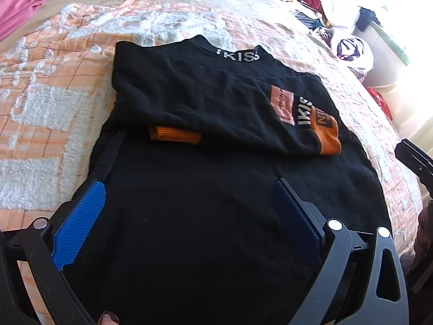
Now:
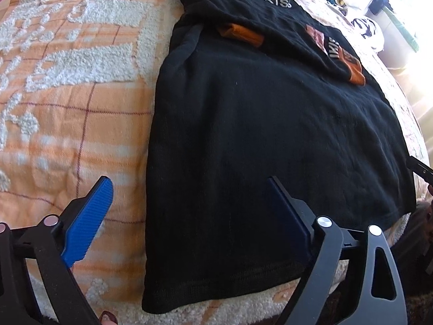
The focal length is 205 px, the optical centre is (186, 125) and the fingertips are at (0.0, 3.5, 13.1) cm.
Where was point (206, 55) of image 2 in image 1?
[118, 182]
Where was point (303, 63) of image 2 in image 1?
[253, 155]
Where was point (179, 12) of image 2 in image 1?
[112, 103]
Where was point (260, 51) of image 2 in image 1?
[196, 151]
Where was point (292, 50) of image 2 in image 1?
[236, 143]
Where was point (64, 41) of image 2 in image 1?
[6, 148]
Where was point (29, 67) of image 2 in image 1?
out of view
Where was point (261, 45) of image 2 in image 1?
[199, 143]
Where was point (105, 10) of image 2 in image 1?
[41, 106]
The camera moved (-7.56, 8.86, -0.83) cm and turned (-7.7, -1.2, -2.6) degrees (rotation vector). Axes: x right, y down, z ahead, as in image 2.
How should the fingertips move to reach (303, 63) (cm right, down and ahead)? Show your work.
Match in image 1: (253, 155)
Lens distortion: too large to triangulate
Depth by eye ≈ 23.0 cm
Right of the camera ≈ 15.4 cm
Down from the camera ≈ -8.1 cm
From the fingertips = (right, down, depth) - fingertips = (15.4, -8.1, 23.0) - (0.0, 3.5, 13.1) = (15.4, -11.6, 9.9) cm
Is that point where the fingertips would close? no
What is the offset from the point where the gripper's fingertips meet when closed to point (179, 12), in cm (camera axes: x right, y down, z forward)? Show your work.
Match in image 1: (112, 103)
Lens distortion: significant, but it mostly cancels in the depth
Corrected for the turn = (112, 103) rotated by (7.7, 1.2, 2.6) degrees = (117, 71)
Disparity in x = 117 - 179 = -62 px
Pixels from centre = 117 - 186 = -69 px
Depth = (focal length * move right - pixels from centre * move ahead) / disparity = (205 * (-7.56) - (-69) * (-0.83)) / (-62) = (-1549.8 - 57.27) / (-62) = -1607.07 / (-62) = 25.9 cm
Right of the camera ≈ -1.0 cm
Down from the camera ≈ -15.9 cm
From the fingertips = (right, down, depth) - fingertips = (-1.0, -15.9, 25.9) - (0.0, 3.5, 13.1) = (-1.0, -19.4, 12.8) cm
Is that point where the fingertips would close? no
